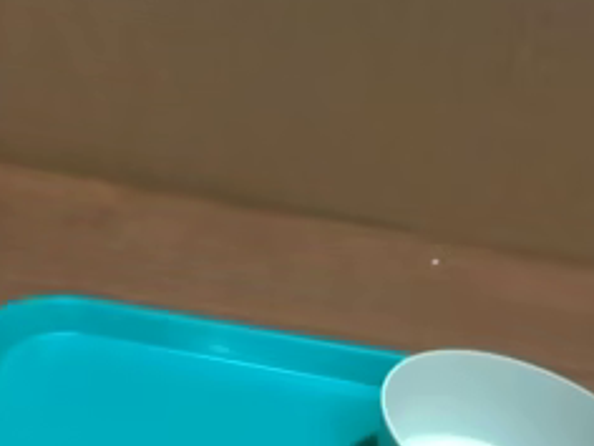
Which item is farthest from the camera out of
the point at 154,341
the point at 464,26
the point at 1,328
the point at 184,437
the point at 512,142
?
the point at 512,142

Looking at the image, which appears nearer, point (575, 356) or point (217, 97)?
point (575, 356)

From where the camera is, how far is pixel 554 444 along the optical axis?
389 millimetres

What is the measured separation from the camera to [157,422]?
366 millimetres

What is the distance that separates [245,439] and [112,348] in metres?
0.088

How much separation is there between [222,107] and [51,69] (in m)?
0.123

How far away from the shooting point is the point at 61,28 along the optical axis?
555 mm

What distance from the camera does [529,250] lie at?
0.649 metres

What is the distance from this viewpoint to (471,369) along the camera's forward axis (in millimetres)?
392

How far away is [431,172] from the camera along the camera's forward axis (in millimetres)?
618

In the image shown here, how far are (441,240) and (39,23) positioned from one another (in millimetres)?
331

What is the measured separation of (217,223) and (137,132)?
0.293 feet

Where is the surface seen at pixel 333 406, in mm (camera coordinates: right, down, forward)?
(17, 92, 410)

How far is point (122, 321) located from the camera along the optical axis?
0.417 meters

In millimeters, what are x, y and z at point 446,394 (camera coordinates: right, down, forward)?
(68, 81, 391)

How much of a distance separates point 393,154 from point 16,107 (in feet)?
0.898

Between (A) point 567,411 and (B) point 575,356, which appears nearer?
(A) point 567,411

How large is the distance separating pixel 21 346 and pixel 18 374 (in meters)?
0.023

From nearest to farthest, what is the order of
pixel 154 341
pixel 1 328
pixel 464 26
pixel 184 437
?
pixel 184 437, pixel 1 328, pixel 154 341, pixel 464 26

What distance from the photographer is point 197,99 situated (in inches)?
22.96

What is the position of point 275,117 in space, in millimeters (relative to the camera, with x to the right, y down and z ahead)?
(-18, -74, 592)

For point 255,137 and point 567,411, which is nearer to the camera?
point 567,411

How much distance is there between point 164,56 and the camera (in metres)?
0.568
